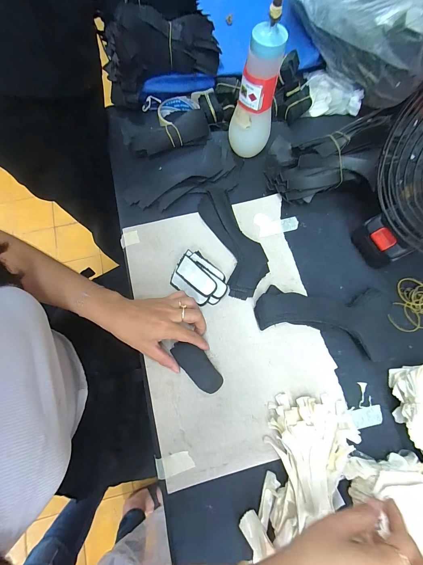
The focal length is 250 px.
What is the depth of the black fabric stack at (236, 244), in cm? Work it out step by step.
Edges: (212, 187), (252, 296)
Actual size ≈ 19.3 cm
Size in pixels = √((252 - 212)² + (296 - 187)²) = 116 px
Distance from the camera = focal length × actual size / size in pixels = 250 × 19.3 / 116 = 41.6 cm
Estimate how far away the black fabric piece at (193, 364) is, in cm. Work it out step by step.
Edges: (176, 342), (218, 390)
Actual size ≈ 9.1 cm
Size in pixels = √((218 - 176)² + (390 - 342)²) = 64 px
Distance from the camera = focal length × actual size / size in pixels = 250 × 9.1 / 64 = 35.5 cm
